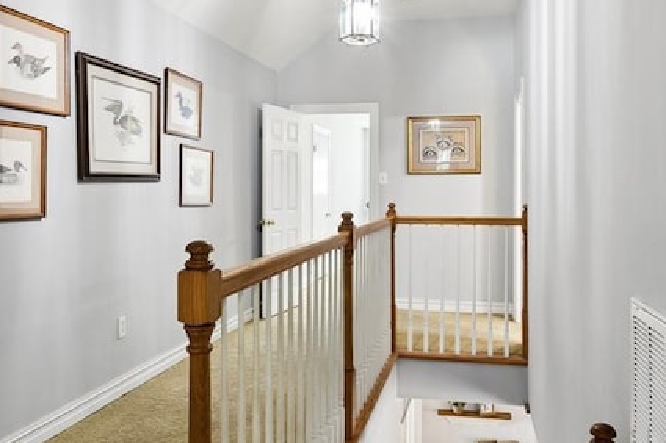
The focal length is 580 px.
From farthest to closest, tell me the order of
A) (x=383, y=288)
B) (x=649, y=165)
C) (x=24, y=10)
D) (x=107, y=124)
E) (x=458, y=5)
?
1. (x=458, y=5)
2. (x=383, y=288)
3. (x=107, y=124)
4. (x=24, y=10)
5. (x=649, y=165)

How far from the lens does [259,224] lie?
522cm

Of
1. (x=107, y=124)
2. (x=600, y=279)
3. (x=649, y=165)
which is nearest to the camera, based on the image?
(x=649, y=165)

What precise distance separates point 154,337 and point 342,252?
167 cm

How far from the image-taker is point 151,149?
142 inches

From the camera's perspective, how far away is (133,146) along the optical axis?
3.44 m

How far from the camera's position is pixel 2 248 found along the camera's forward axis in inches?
100

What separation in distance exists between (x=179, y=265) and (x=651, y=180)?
10.6 ft

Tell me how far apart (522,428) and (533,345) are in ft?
11.4

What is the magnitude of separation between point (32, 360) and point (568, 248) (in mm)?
2417

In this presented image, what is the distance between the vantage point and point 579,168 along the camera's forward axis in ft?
7.02

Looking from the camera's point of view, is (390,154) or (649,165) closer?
(649,165)

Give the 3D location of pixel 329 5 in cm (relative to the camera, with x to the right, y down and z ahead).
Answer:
(-2, -183, 485)

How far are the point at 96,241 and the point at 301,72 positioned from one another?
300 centimetres

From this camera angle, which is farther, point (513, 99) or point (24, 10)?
point (513, 99)

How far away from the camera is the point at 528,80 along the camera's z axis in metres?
3.81

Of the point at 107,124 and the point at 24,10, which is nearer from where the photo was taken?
the point at 24,10

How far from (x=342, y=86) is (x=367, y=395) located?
3.09 m

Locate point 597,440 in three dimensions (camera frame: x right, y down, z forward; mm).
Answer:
(679, 560, 1495)

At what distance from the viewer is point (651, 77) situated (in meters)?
1.31

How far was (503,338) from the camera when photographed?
14.4 feet

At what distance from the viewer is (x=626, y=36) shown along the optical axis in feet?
4.93

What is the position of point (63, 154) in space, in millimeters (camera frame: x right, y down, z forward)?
(-1317, -334, 2906)
